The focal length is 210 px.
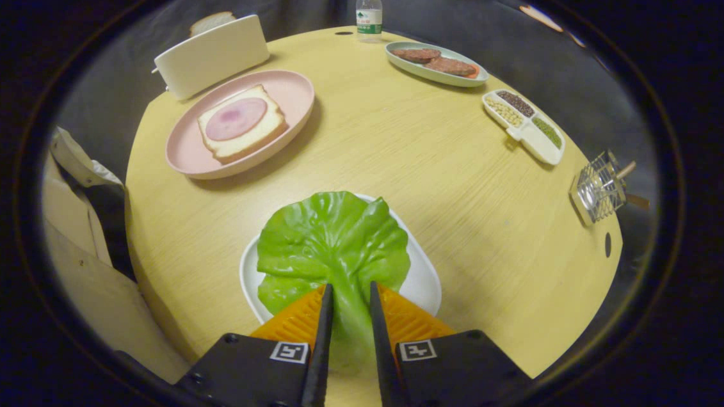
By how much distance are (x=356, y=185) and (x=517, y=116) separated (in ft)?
0.938

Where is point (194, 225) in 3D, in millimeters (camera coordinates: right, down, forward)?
(-174, 25, 166)

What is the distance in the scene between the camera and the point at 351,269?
140 millimetres

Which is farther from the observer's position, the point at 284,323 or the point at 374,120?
the point at 374,120

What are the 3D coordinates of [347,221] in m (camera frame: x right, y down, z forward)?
(-0.010, 0.016, 0.156)

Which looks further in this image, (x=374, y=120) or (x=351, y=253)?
(x=374, y=120)

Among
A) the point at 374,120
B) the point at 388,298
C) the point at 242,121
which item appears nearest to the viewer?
the point at 388,298

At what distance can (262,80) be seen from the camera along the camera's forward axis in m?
0.235

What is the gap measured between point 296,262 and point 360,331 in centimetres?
7.3

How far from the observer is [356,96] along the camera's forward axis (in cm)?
25.5

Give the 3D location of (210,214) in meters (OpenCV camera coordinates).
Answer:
(-0.153, 0.011, 0.173)

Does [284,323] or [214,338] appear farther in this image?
[214,338]

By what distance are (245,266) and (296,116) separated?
0.189 m

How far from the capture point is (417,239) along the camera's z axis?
0.572ft

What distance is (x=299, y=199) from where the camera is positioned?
0.603ft

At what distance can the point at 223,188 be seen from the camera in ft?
0.609

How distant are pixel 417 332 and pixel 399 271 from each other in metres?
0.073

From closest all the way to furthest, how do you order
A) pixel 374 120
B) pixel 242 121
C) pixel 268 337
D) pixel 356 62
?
pixel 268 337, pixel 242 121, pixel 374 120, pixel 356 62

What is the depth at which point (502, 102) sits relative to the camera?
0.244 metres

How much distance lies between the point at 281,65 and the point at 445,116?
0.329 metres

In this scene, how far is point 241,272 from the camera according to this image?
0.145 meters

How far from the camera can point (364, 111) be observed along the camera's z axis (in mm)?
239

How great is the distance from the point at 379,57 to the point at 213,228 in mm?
435
